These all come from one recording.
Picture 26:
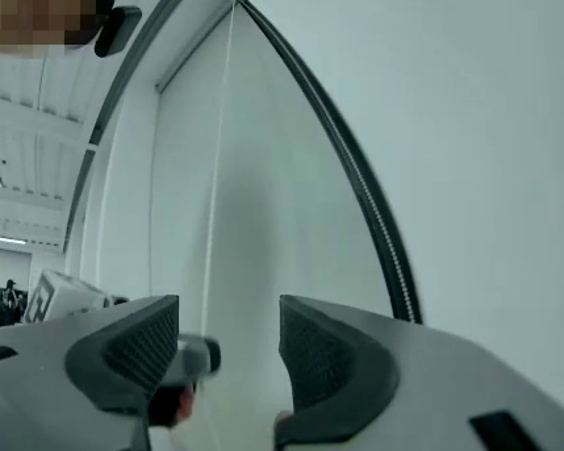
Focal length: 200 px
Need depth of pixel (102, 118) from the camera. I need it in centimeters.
Somewhere near 118cm.
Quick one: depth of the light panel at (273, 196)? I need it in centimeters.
Close to 45cm.
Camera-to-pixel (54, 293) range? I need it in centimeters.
Depth: 9cm.
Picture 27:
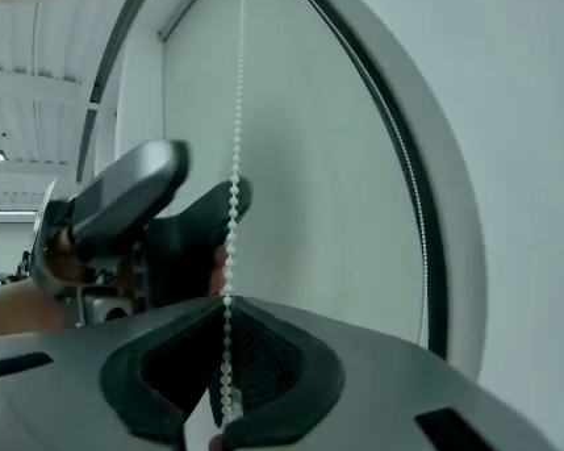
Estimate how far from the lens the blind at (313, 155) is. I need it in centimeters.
40cm from the camera.
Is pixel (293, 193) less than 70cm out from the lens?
Yes
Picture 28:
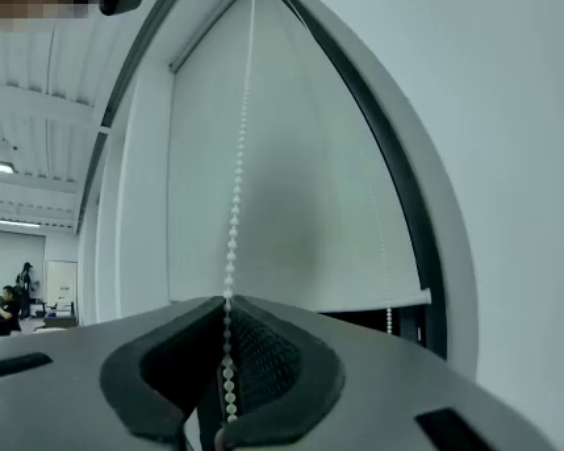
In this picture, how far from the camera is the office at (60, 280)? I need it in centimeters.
Somewhere near 332cm.
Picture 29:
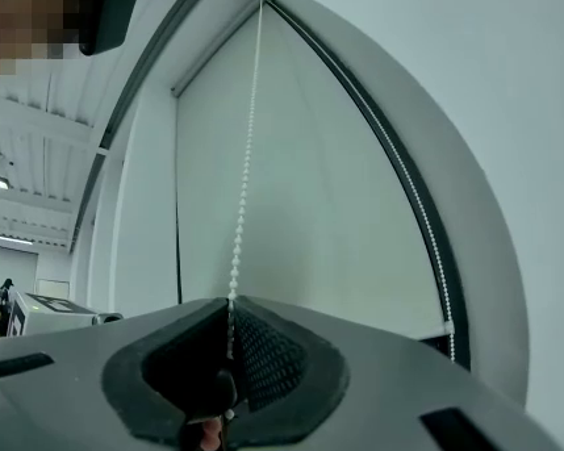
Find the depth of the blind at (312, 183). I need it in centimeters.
Its depth is about 42cm.
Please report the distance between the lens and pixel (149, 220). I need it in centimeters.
65cm.
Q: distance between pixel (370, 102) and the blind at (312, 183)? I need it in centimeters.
Looks like 21cm.
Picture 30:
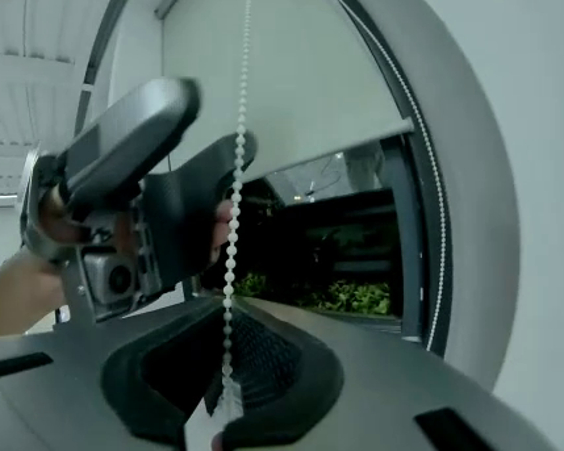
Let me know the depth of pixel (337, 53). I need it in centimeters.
Somewhere near 32cm.
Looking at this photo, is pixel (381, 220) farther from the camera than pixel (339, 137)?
Yes
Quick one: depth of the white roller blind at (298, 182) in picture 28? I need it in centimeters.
I'd say 43cm.
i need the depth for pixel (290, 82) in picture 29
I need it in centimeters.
Estimated at 50cm.
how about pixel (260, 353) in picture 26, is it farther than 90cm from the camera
No
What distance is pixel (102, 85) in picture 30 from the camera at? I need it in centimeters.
99cm.
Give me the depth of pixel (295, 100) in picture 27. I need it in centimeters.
That's 41cm.
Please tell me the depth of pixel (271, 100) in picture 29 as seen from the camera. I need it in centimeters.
Depth: 52cm.
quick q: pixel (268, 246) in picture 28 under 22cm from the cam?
No
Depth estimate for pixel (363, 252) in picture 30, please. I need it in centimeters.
About 86cm from the camera.
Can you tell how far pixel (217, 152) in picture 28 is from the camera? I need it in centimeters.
61cm from the camera.
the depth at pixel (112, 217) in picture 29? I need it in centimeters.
It's 125cm away.
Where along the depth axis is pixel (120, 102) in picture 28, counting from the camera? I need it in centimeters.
Around 116cm.
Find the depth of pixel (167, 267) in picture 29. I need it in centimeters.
Its depth is about 67cm.
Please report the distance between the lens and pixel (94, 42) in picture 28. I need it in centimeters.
About 66cm from the camera.
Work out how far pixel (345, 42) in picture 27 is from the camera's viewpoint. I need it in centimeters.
Depth: 34cm.
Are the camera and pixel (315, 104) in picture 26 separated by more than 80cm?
No
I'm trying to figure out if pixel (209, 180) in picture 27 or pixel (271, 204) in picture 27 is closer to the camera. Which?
Pixel (271, 204) in picture 27 is closest.
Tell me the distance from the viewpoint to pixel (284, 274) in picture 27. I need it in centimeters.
45cm, roughly.
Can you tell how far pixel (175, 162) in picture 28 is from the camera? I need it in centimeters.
About 77cm.
